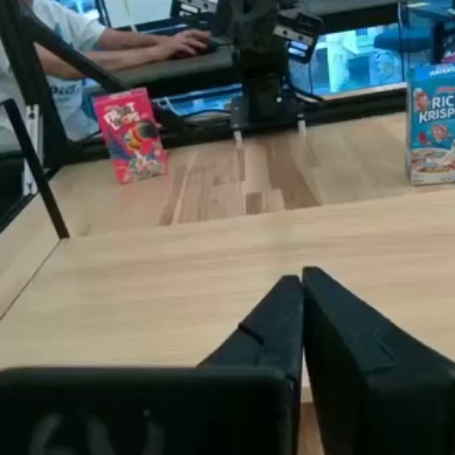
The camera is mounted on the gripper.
Question: At what distance from the camera does the light blue box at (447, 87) appear?
A. 11.9 centimeters B. 45.0 centimeters C. 28.9 centimeters D. 18.6 centimeters
Answer: B. 45.0 centimeters

Question: Up or down, going by the wrist camera, to point the end effector at the light blue box?
A. up B. down
Answer: A. up

Question: In which lateral direction, left or right, does the light blue box sit relative to the gripper?
A. right B. left
Answer: A. right

